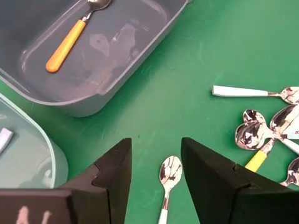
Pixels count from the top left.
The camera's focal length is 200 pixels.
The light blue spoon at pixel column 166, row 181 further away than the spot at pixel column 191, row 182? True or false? True
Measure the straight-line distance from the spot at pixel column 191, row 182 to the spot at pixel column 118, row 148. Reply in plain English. The straight-line distance between the spot at pixel column 191, row 182 and the spot at pixel column 118, row 148 is 0.036 meters.
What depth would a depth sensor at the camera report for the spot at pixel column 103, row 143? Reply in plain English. Along the camera's viewing axis, the spot at pixel column 103, row 143 is 0.277 meters out.
